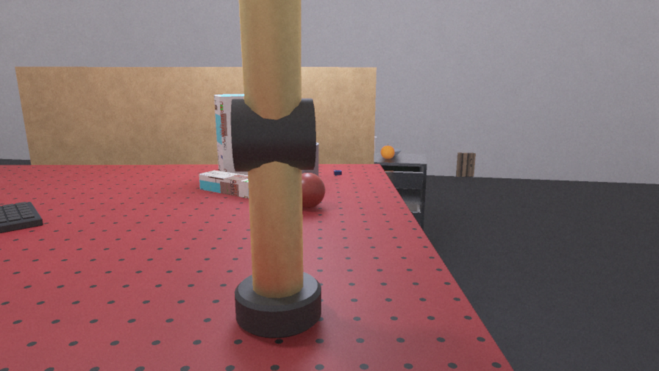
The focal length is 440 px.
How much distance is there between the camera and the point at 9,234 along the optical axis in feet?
2.298

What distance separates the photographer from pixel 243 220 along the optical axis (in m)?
0.768

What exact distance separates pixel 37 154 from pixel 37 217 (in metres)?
0.864

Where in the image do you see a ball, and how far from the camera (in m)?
[312,190], 0.803 m

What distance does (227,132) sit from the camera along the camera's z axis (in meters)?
1.015

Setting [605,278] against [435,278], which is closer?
[435,278]

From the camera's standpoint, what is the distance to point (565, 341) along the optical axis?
1525 mm

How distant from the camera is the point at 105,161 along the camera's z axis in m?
1.457

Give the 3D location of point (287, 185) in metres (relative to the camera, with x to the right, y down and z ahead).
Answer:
(-0.038, 0.000, 0.409)

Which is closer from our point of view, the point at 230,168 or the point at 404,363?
the point at 404,363

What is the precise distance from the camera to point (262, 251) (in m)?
0.424

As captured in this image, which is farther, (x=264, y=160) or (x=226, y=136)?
(x=226, y=136)

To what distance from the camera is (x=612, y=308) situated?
174.6 centimetres

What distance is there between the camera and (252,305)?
0.422 metres

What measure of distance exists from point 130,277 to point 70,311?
3.46 inches

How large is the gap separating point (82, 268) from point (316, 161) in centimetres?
54.3

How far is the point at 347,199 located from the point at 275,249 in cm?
48.8

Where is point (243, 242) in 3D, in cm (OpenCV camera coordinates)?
(-13.1, 8.6, 66.8)
